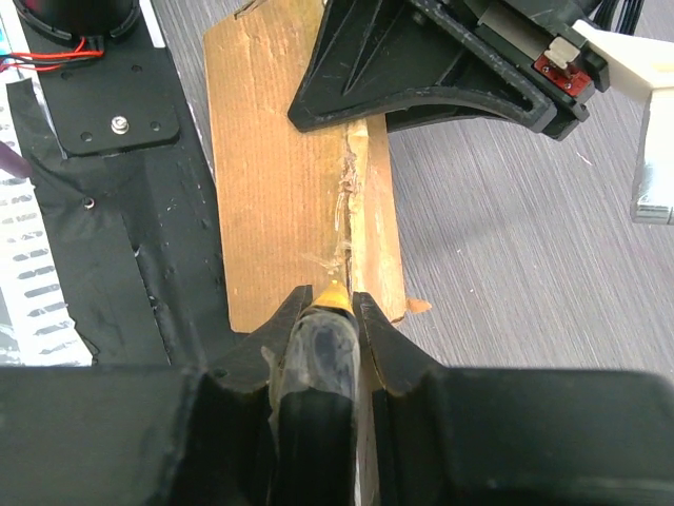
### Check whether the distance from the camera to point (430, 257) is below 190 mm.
no

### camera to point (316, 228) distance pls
around 202 mm

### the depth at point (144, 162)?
around 263 mm

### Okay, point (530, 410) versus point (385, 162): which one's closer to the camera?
point (530, 410)

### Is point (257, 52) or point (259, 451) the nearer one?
point (259, 451)

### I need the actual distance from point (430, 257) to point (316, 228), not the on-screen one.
around 158 mm

